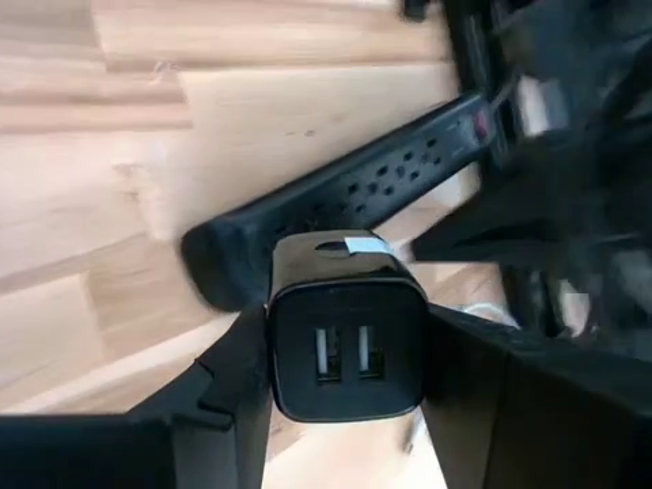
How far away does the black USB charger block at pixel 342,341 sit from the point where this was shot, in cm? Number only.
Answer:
9.1
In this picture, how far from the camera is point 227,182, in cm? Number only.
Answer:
24.2
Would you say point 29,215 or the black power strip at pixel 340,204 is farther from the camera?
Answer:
black power strip at pixel 340,204
